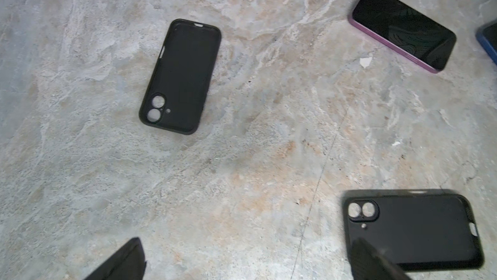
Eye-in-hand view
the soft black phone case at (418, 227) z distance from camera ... 248 millimeters
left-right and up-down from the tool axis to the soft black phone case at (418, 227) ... 203 millimeters to the right and 122 millimeters down
